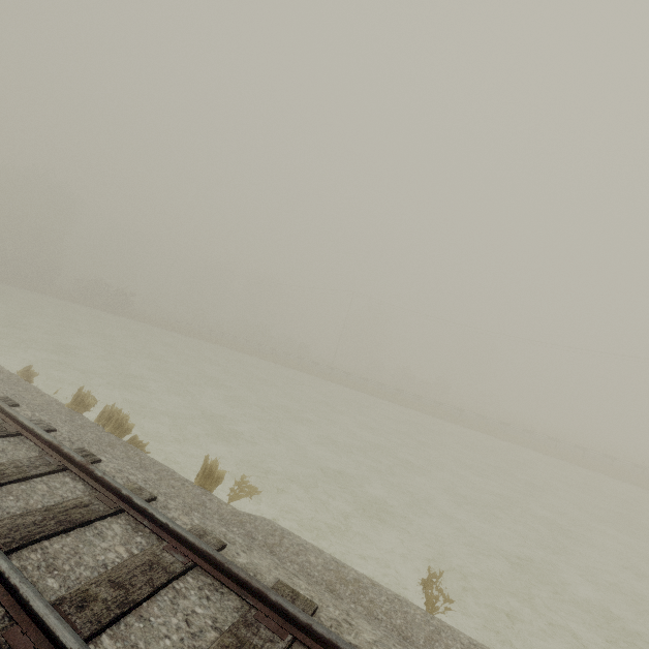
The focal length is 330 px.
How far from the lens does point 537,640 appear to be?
626cm

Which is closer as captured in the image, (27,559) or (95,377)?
(27,559)

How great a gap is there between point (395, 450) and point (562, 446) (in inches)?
939

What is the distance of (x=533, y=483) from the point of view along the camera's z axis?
17.4m

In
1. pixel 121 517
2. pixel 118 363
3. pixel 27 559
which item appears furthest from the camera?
pixel 118 363

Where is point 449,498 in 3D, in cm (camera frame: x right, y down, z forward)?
(461, 648, 1220)

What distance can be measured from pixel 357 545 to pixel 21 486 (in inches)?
257

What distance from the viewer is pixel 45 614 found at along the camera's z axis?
2.70 metres

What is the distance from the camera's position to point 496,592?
737 centimetres

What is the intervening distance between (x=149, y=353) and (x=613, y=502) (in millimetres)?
29387

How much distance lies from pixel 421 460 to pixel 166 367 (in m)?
15.8

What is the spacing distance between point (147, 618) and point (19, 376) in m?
9.04

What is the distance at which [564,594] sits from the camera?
8014mm

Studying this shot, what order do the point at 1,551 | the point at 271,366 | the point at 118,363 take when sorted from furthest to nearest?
the point at 271,366, the point at 118,363, the point at 1,551

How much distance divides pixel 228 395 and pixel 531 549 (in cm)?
1454

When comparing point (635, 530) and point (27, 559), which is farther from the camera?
point (635, 530)

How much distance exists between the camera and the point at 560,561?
9.65m

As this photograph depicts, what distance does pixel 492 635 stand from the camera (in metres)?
6.05
